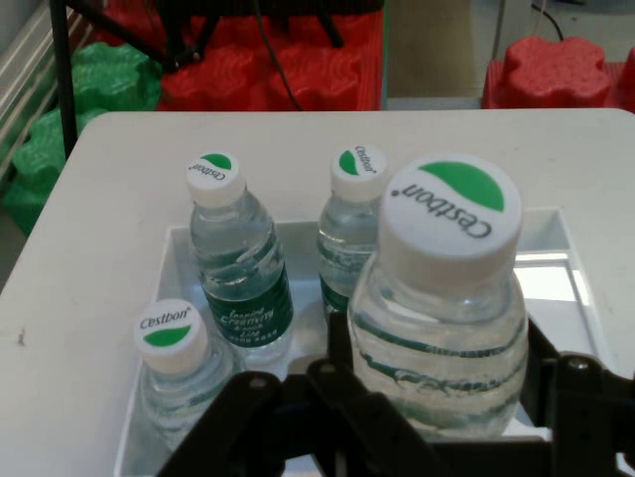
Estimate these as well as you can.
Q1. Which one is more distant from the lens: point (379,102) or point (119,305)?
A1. Point (379,102)

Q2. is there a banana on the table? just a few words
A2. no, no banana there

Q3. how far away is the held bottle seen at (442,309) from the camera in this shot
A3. 0.146 m

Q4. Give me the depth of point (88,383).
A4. 0.483 m

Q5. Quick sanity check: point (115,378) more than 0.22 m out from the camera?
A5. Yep

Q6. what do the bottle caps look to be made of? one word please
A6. plastic

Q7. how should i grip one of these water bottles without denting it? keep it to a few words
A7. gently, without squeezing hard

